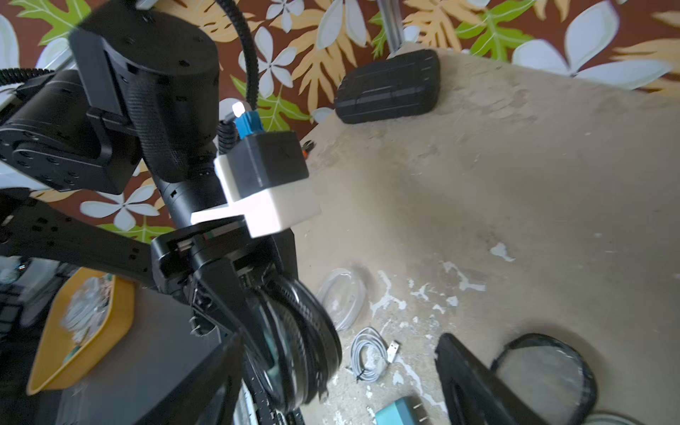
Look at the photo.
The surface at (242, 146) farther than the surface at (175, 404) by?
0.055 m
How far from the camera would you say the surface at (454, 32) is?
0.586 m
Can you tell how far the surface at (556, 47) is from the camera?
0.439 m
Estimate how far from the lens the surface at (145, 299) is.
0.672 m
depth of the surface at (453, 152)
0.465 m
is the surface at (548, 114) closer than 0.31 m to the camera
no
